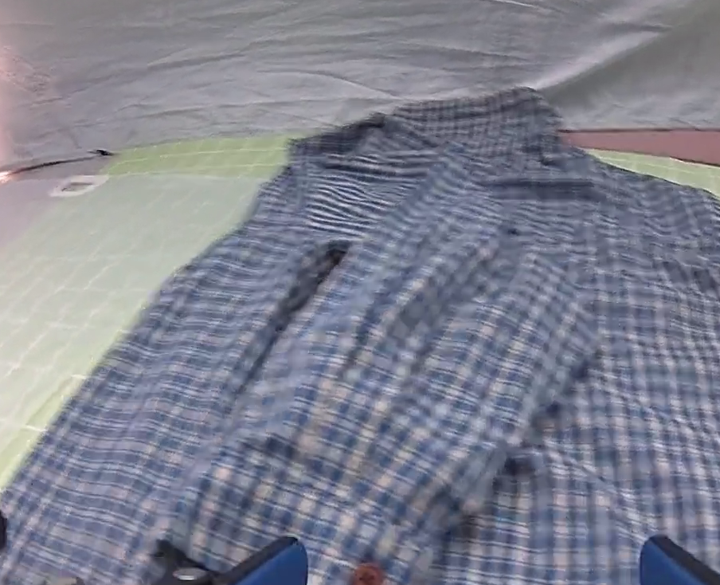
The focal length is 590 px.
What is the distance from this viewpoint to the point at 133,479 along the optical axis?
0.244m

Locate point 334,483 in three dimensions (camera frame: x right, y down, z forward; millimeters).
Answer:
(-11, 71, 215)

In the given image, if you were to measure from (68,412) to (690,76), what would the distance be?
0.601m

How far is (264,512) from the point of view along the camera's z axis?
0.207 m

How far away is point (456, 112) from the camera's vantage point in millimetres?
584

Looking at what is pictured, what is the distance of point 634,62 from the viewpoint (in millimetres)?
517

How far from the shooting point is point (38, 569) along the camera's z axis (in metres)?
0.223

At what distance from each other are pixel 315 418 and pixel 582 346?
144mm

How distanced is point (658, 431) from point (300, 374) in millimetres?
162

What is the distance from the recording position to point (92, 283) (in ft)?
1.487

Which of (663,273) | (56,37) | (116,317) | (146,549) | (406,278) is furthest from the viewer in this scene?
(56,37)

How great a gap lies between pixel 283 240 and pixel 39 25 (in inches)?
25.20

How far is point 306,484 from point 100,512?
0.102 meters

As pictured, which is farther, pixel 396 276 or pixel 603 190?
pixel 603 190

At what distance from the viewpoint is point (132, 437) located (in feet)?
0.884

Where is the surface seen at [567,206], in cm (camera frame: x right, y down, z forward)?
(15.8, -7.1, 44.0)

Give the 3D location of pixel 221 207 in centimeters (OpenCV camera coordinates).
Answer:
(-12.7, -7.9, 52.7)

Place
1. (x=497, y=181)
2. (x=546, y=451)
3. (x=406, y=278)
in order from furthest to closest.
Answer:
(x=497, y=181) > (x=406, y=278) > (x=546, y=451)

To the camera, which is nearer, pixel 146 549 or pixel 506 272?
pixel 146 549

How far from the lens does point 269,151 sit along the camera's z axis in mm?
638

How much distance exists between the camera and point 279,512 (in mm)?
208

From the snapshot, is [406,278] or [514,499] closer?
[514,499]

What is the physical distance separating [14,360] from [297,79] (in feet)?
1.443
